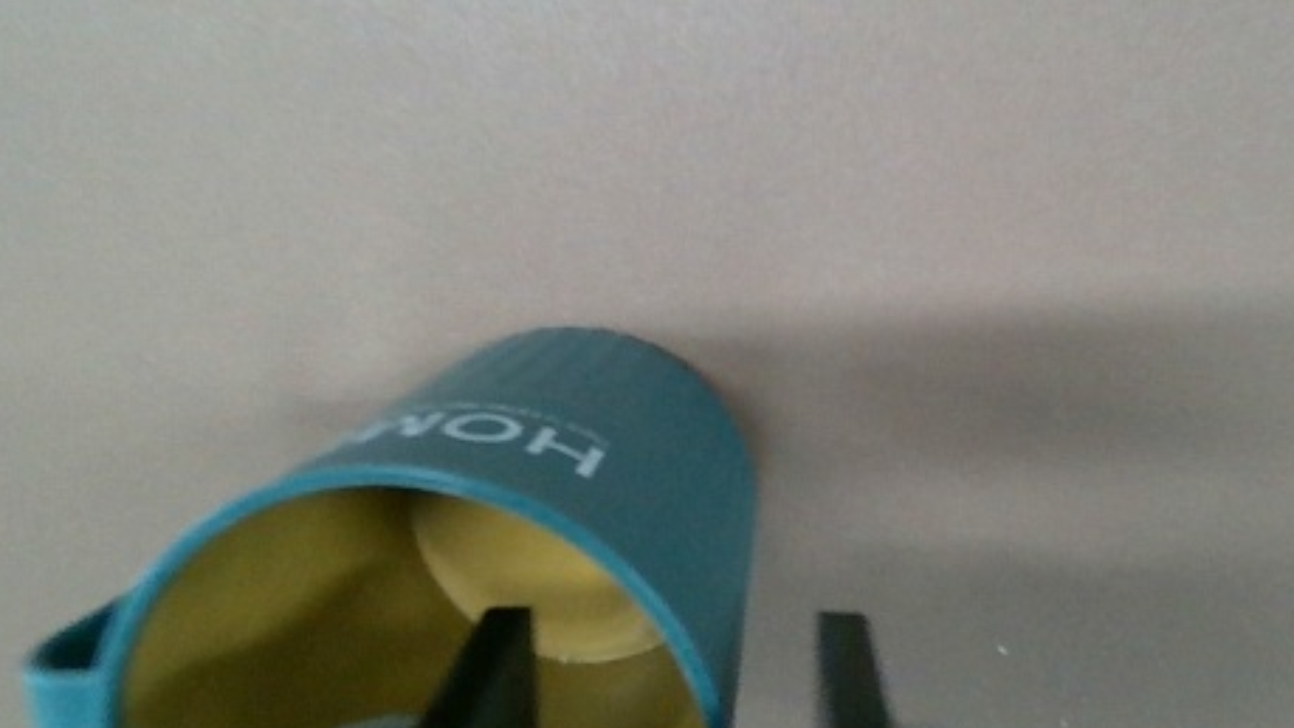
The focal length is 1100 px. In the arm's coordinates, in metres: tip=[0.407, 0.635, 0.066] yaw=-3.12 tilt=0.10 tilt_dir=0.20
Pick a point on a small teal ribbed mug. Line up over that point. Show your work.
Small teal ribbed mug: at (565, 475)
Going straight down, the gripper lands at: (727, 515)
Gap right in the image ≈ -0.013 m
Gap up in the image ≈ 0.033 m
Image right, in the arm's axes = (cos(yaw), sin(yaw)) = (cos(-3.12), sin(-3.12)) = (-1.000, -0.022)
Image up, in the arm's axes = (-sin(yaw), cos(yaw)) = (0.022, -1.000)
Move = gap right * image right + gap up * image up = -0.013 * (-1.000, -0.022) + 0.033 * (0.022, -1.000) = (0.014, -0.033) m
Goal = tip + move = (0.407, 0.635) + (0.014, -0.033) = (0.421, 0.602) m
Distance to move = sqrt(0.014^2 + (-0.033)^2) = 0.036 m
Lined up to begin with (within 0.02 m)? 0.036 >= 0.02, so no
